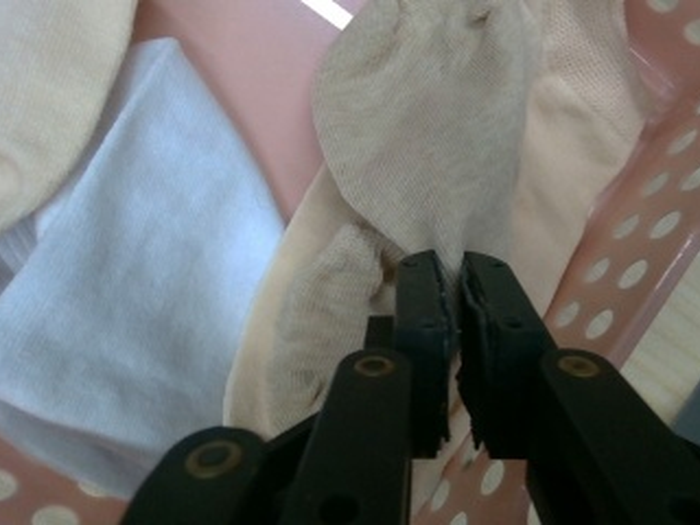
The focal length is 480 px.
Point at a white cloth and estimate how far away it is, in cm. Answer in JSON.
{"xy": [92, 359], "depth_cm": 10.7}
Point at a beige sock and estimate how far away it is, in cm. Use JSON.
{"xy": [31, 51], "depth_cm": 10.9}
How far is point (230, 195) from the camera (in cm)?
12.9
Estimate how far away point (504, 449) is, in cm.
7.8
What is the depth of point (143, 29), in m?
0.133
